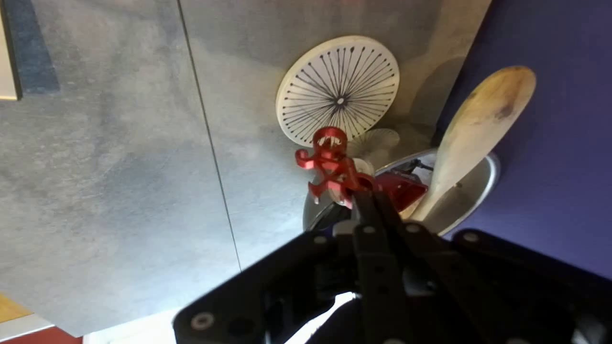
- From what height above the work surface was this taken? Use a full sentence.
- The lens's height over the work surface is 20.8 cm.
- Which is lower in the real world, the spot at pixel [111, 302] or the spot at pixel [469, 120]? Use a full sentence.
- The one that's lower is the spot at pixel [111, 302].
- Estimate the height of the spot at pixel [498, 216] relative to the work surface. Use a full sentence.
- The spot at pixel [498, 216] is 9.2 cm above the work surface.
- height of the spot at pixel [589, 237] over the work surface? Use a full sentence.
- Measured up from the work surface, the spot at pixel [589, 237] is at 15.3 cm.
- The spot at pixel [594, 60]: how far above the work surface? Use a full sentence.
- The spot at pixel [594, 60] is 7.1 cm above the work surface.
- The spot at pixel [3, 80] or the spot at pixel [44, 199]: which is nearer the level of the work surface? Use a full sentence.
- The one that's lower is the spot at pixel [44, 199].
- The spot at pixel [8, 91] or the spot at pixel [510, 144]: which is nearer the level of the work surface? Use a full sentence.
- The one that's lower is the spot at pixel [8, 91].
